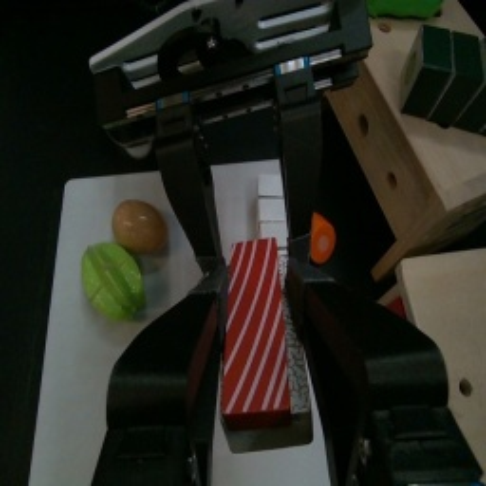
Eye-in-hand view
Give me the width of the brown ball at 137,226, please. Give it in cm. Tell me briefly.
From the image, the width of the brown ball at 137,226 is estimated at 5.4 cm.
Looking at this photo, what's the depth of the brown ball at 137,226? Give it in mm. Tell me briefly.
In this image, the depth of the brown ball at 137,226 is roughly 306 mm.
